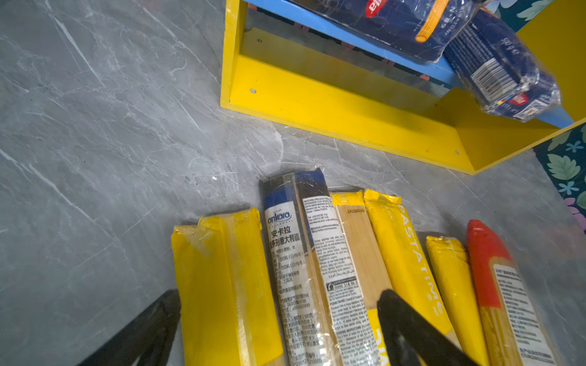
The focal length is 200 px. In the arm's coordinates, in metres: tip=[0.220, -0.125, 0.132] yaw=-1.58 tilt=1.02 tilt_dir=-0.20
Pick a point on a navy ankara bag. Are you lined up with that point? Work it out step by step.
Navy ankara bag: at (282, 241)
Where the gripper would land if lowered vertically: (245, 307)
Error right in the picture ≈ 0.034 m
Error up in the picture ≈ 0.056 m
Picture right, in the arm's axes = (cos(yaw), sin(yaw)) = (cos(-1.58), sin(-1.58)) = (-0.009, -1.000)
Picture up, in the arm's axes = (-sin(yaw), cos(yaw)) = (1.000, -0.009)
Move = error right × picture right + error up × picture up = 0.034 × (-0.009, -1.000) + 0.056 × (1.000, -0.009) = (0.056, -0.035) m
New position = tip + move = (0.220, -0.125) + (0.056, -0.035) = (0.276, -0.160) m
Distance to move = √(0.056² + (-0.035)²) = 0.066 m
Lined up (within 0.02 m)? 0.066 ≥ 0.02, so no
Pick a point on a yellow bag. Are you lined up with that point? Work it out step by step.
Yellow bag: at (222, 285)
Where the gripper would land if lowered vertically: (245, 307)
Error right in the picture ≈ -0.021 m
Error up in the picture ≈ 0.016 m
Picture right, in the arm's axes = (cos(yaw), sin(yaw)) = (cos(-1.58), sin(-1.58)) = (-0.009, -1.000)
Picture up, in the arm's axes = (-sin(yaw), cos(yaw)) = (1.000, -0.009)
Move = error right × picture right + error up × picture up = -0.021 × (-0.009, -1.000) + 0.016 × (1.000, -0.009) = (0.016, 0.021) m
New position = tip + move = (0.220, -0.125) + (0.016, 0.021) = (0.236, -0.104) m
Distance to move = √(0.016² + 0.021²) = 0.026 m
Lined up (within 0.02 m)? 0.026 ≥ 0.02, so no
